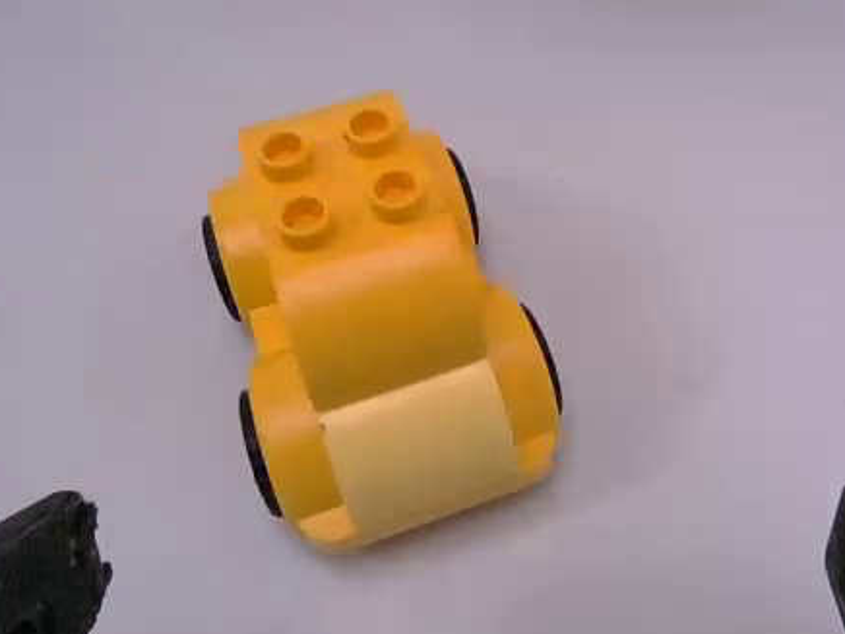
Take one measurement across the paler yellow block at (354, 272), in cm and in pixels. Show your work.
Actual size ≈ 8.5 cm
Edges: (302, 114), (437, 519)
Apparent size = sqrt((437 - 302)^2 + (519 - 114)^2) = 427 px
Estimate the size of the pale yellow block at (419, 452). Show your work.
Actual size ≈ 3.2 cm
Edges: (338, 479), (508, 423)
Apparent size = sqrt((508 - 338)^2 + (479 - 423)^2) = 179 px
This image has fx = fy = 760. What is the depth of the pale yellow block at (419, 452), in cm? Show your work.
Distance from the camera = focal length * actual size / apparent size = 760 * 3.2 / 179 = 13.6 cm
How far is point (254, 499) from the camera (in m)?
0.163
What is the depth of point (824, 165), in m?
0.214
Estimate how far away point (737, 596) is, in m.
0.149
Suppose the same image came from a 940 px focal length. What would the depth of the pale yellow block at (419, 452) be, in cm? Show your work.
Distance from the camera = focal length * actual size / apparent size = 940 * 3.2 / 179 = 16.8 cm
